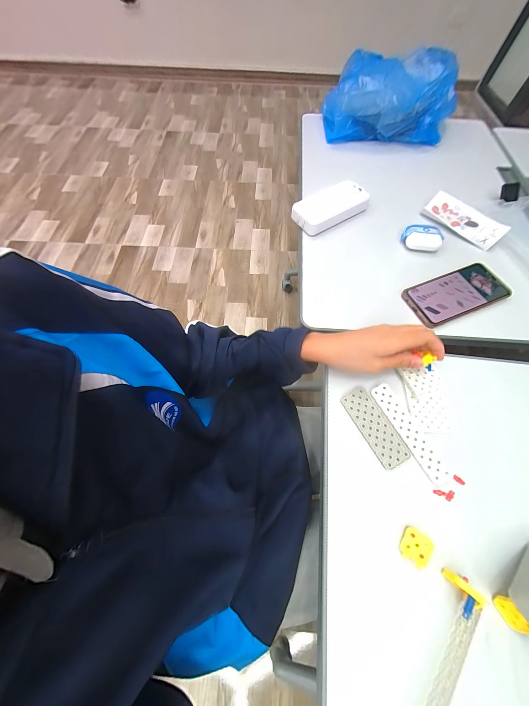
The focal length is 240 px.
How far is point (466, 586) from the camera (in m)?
0.223
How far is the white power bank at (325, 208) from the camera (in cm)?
45.5
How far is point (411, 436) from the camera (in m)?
0.294
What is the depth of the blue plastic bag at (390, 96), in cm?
56.3
